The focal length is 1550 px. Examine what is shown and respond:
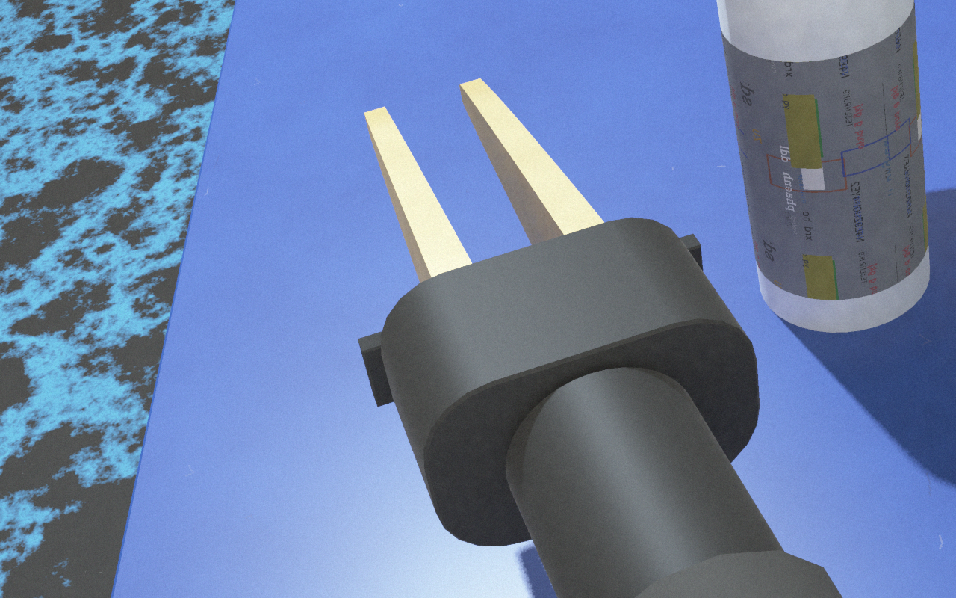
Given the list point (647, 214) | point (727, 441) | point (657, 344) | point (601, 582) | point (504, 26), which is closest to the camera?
point (601, 582)

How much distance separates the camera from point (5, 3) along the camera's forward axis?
101.20 inches

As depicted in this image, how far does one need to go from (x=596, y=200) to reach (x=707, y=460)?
30.8 centimetres

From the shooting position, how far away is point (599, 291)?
1.165 ft

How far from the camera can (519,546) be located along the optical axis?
49.3cm

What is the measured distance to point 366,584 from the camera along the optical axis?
0.50 metres

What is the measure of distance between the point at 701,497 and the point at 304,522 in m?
0.24

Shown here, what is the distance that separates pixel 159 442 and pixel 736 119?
239mm

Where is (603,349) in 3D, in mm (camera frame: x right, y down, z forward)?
(27, 11, 340)

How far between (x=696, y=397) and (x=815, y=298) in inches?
7.12

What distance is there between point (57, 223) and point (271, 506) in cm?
157.7

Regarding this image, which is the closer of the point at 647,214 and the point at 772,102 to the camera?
the point at 772,102

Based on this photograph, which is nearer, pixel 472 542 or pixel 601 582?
pixel 601 582

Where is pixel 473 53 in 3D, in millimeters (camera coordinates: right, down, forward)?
(-2, -115, 727)

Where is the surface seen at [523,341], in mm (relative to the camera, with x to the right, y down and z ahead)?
(10, 10, 346)

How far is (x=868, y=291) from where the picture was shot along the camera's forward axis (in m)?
0.52

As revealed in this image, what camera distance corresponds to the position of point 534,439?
0.34 m

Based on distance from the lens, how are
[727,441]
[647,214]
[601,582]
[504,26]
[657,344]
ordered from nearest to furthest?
[601,582] < [657,344] < [727,441] < [647,214] < [504,26]

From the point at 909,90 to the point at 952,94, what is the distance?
5.81 inches

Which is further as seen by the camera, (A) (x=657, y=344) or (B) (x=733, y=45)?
(B) (x=733, y=45)

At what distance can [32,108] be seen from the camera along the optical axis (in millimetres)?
2275

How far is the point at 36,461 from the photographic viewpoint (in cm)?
167.4

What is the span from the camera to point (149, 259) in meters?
1.91
